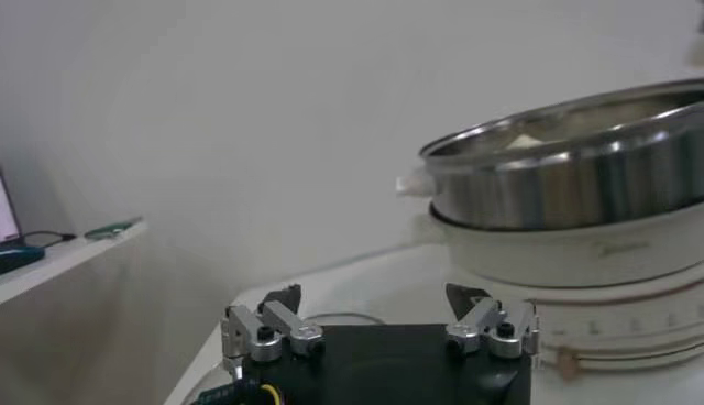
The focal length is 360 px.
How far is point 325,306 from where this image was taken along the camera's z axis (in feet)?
1.964

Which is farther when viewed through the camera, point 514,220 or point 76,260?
point 76,260

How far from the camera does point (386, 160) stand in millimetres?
712

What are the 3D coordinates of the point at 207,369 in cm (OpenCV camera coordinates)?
(-21.1, 23.2, 51.1)

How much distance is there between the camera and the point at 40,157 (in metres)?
0.705

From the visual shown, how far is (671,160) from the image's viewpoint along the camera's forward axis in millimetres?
260

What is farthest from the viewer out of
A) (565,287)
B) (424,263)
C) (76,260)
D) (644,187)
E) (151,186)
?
(151,186)

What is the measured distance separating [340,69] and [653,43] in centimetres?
57.7

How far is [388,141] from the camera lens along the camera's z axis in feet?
2.305

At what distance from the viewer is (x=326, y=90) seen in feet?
2.231

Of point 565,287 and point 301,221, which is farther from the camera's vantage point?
point 301,221

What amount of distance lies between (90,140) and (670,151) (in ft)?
2.850

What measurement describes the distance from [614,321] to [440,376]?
0.246m

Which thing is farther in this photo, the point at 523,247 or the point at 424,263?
the point at 424,263

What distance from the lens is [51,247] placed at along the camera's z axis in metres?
0.595

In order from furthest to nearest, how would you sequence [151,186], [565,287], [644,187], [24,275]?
[151,186] > [24,275] > [565,287] > [644,187]

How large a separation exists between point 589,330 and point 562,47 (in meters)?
0.563

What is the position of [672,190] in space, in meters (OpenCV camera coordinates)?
(0.236, -0.011, 0.267)

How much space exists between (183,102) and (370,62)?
0.362 m

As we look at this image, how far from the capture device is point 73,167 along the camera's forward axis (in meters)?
0.710

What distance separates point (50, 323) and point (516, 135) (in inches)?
39.78

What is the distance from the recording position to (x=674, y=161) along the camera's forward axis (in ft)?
0.854

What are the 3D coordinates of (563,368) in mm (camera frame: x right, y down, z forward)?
(184, 143, 316)
